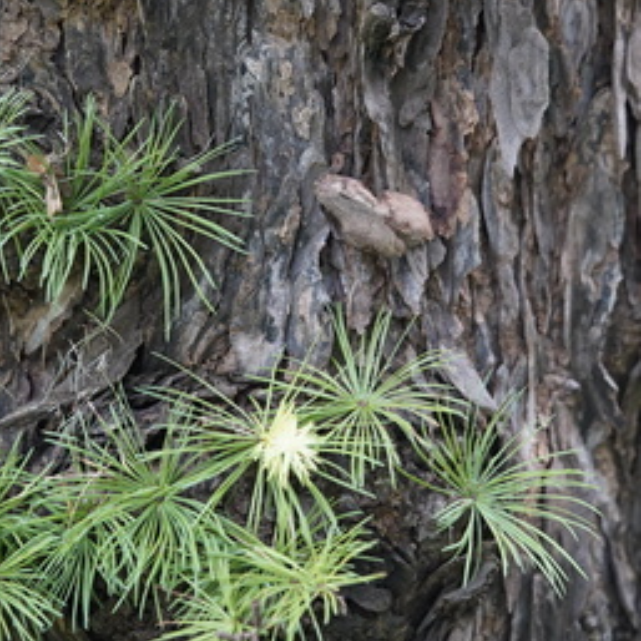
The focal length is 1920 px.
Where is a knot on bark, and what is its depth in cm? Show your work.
Location: (372, 215)
Edge pixels: (315, 190), (427, 240)
Span in the image = √((427 − 315)² + (240 − 190)²) = 123 px
True span ≈ 4.1 cm
Depth = focal length × true span ÷ span in the image = 1920 × 4.1 ÷ 123 = 64.0 cm
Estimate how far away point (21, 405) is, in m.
0.669
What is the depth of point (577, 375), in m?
0.680
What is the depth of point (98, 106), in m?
0.664
